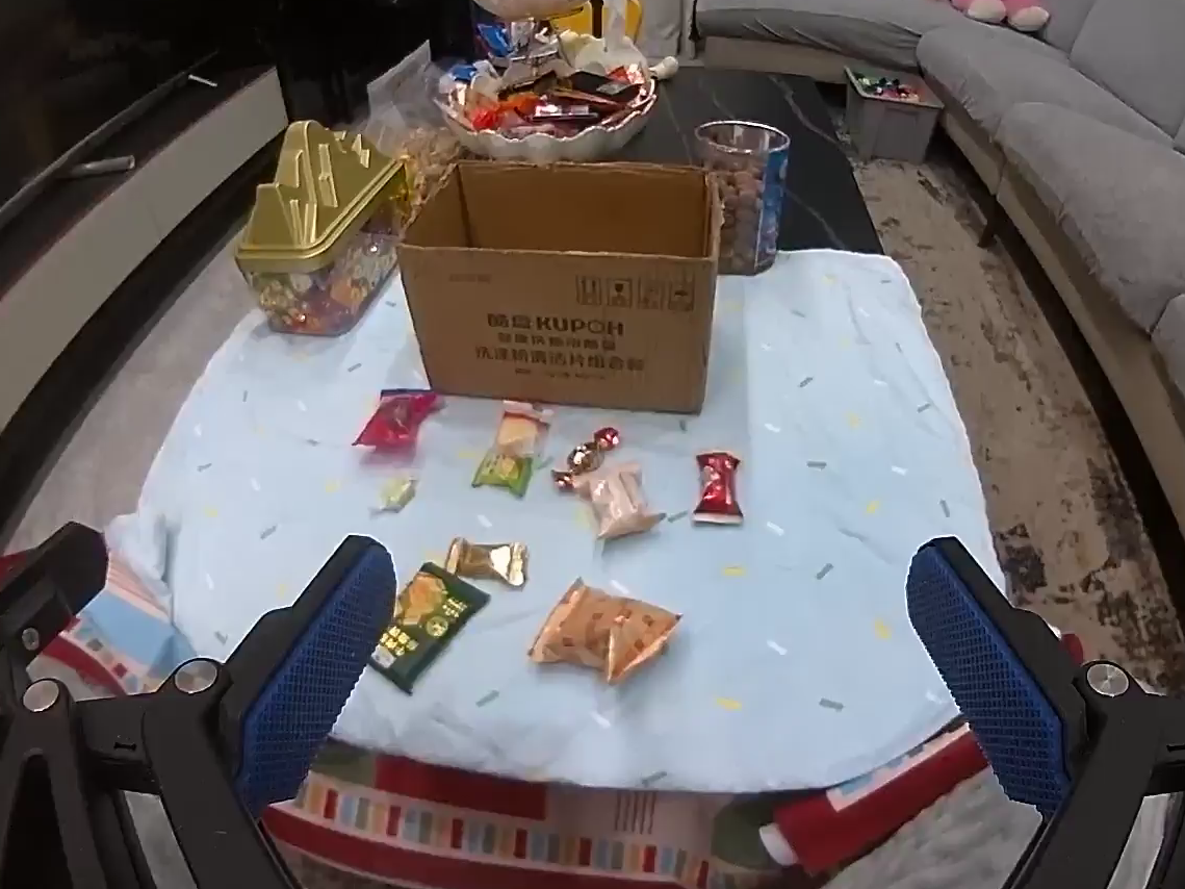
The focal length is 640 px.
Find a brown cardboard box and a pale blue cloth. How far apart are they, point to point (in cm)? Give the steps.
Brown cardboard box: at (569, 285), depth ≈ 44.6 cm
Pale blue cloth: at (795, 670), depth ≈ 36.0 cm
Offset in the image plane ≈ 28.6 cm
Depth offset = 44.6 - 36.0 = 8.6 cm
Total distance = √(offset in the image plane² + depth offset²) = √(28.6² + 8.6²) = 29.9 cm
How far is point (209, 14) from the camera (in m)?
1.473
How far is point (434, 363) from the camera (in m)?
0.512
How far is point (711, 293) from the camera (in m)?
0.443
